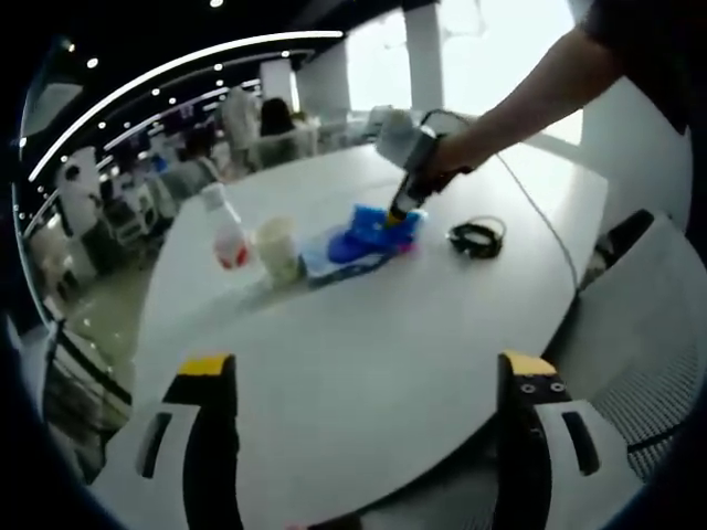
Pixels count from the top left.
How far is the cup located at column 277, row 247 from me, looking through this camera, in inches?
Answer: about 12.0 in
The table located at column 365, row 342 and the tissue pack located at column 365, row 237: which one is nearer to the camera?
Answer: the table
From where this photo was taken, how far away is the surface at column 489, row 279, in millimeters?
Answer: about 316 mm
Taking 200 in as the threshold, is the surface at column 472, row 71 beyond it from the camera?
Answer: no
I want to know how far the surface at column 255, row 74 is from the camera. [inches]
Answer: about 151.3 in
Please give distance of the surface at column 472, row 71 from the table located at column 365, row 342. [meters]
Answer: about 2.973 m
